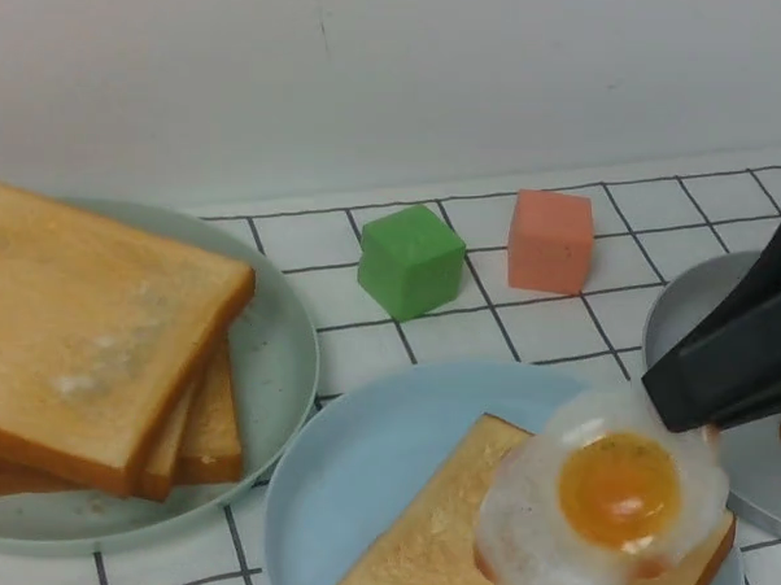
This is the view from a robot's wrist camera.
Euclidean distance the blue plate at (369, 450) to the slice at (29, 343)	13.6 cm.
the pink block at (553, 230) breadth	4.0 cm.
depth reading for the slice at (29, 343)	43.2 cm.
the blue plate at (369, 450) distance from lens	48.9 cm.
